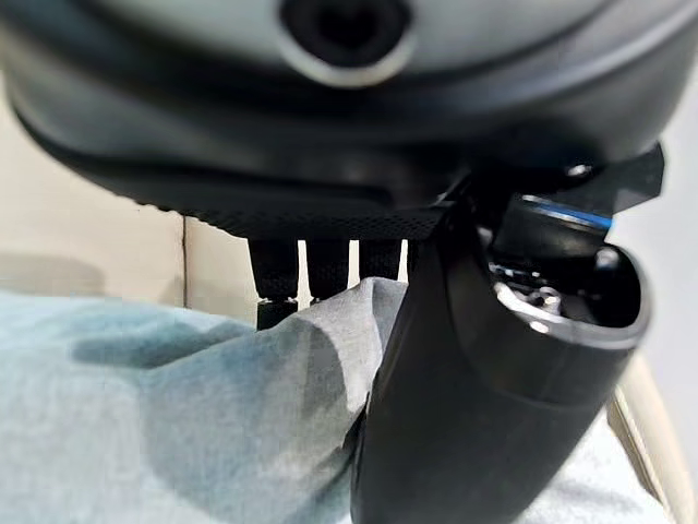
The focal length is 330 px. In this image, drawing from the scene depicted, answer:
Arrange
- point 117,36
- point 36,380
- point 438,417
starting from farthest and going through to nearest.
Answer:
1. point 36,380
2. point 438,417
3. point 117,36

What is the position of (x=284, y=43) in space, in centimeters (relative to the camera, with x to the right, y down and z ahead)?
(-0.9, -2.7, 3.9)

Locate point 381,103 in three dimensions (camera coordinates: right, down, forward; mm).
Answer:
(2, -22, 43)

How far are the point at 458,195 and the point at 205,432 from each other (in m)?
0.090

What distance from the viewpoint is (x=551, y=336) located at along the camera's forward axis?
4.8 cm

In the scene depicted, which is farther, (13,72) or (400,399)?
(400,399)

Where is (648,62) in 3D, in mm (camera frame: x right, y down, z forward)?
(36, -27, 42)

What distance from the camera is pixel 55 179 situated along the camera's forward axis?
22.9 centimetres

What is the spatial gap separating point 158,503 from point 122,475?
0.012 m

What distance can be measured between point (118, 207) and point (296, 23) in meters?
0.304

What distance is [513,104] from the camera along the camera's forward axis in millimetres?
44

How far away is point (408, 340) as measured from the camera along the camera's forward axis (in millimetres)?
67

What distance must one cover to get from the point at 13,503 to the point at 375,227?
112 millimetres

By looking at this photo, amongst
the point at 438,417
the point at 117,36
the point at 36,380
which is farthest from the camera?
the point at 36,380

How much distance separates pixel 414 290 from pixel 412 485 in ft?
0.148

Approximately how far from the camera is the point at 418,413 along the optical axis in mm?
68

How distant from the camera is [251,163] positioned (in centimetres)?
5.1

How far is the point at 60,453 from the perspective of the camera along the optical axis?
8.6cm

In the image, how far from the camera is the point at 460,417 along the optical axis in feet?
0.201

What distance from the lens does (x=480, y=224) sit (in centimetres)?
5.7

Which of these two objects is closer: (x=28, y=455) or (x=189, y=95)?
(x=189, y=95)

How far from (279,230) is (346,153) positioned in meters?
0.037

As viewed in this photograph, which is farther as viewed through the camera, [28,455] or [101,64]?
[28,455]
